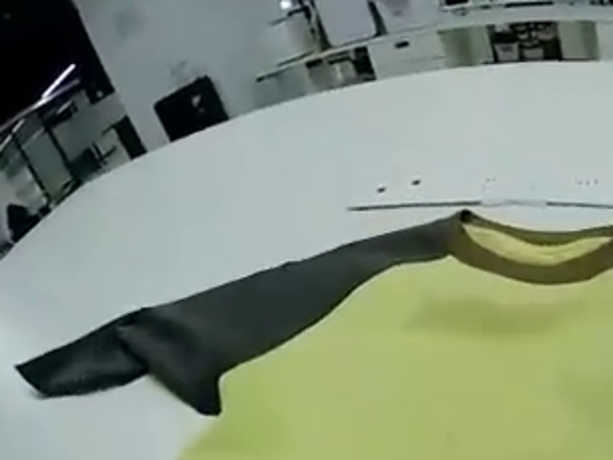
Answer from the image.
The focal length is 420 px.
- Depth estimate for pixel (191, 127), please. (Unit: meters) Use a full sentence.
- The image puts pixel (191, 127) at a depth of 2.60 meters.
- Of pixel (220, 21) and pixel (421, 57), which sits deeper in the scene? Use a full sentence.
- Of pixel (220, 21) and pixel (421, 57), the one with the larger depth is pixel (220, 21).
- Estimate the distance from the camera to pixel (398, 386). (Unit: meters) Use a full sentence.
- The distance from the camera to pixel (398, 386) is 0.19 meters.
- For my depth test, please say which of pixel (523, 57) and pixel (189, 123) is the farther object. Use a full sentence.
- Of pixel (523, 57) and pixel (189, 123), the more distant from the viewpoint is pixel (523, 57).
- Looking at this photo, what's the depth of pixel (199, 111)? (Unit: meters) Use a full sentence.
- Pixel (199, 111) lies at roughly 2.55 meters from the camera.
